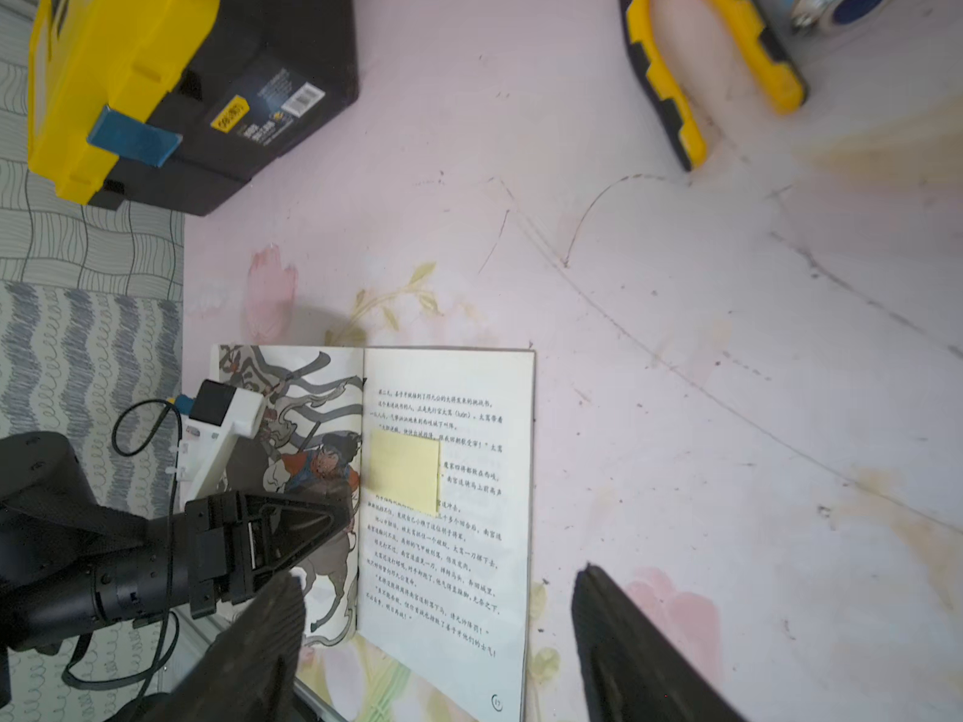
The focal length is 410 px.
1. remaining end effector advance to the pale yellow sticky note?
19.8 centimeters
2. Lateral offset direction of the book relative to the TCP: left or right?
left
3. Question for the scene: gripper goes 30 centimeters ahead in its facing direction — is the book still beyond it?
no
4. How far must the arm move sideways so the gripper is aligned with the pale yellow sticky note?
left by 2.5 centimeters
